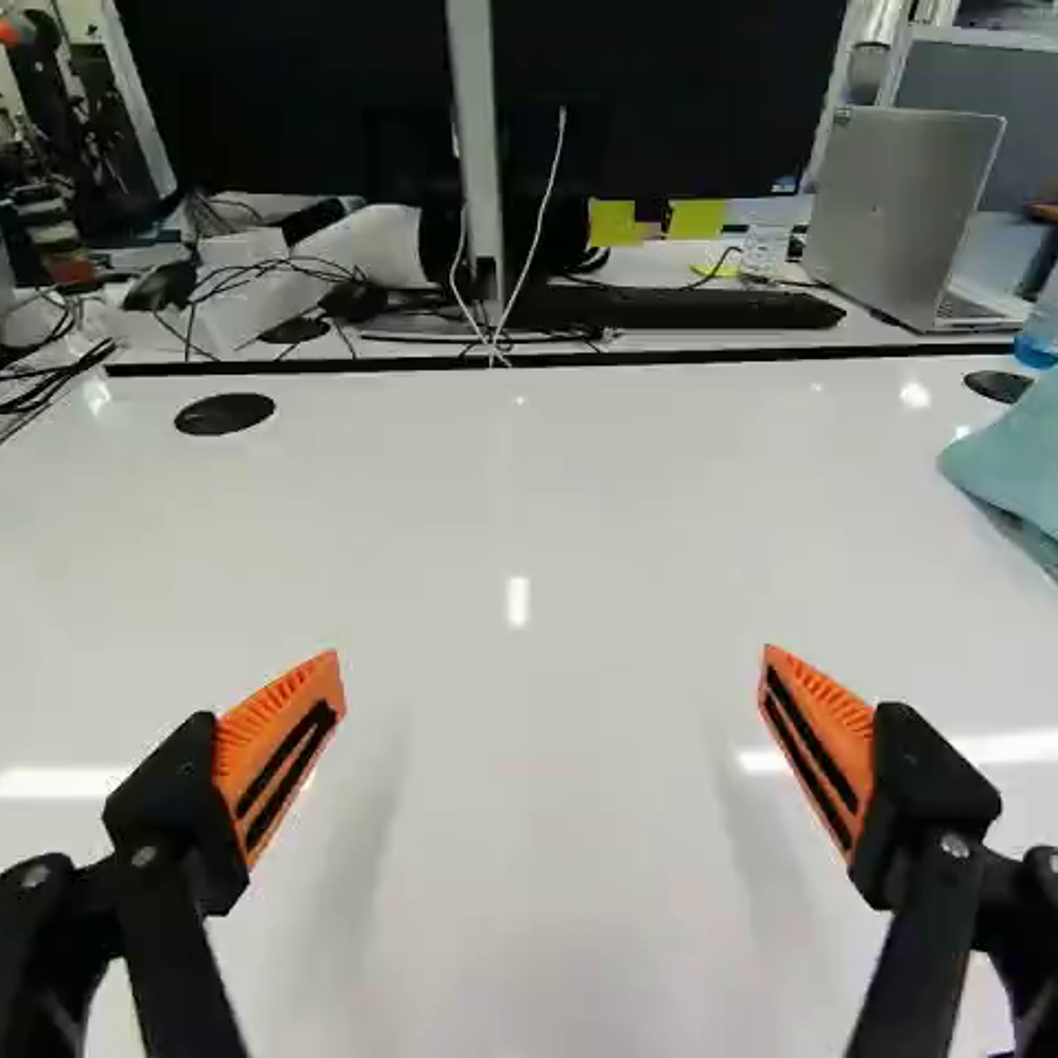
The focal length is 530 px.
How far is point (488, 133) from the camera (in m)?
0.499
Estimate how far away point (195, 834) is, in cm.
11.1
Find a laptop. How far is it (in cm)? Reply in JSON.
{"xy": [904, 175], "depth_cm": 65.2}
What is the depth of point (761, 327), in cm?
69.4
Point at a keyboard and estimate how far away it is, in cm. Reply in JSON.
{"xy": [556, 307], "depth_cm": 67.0}
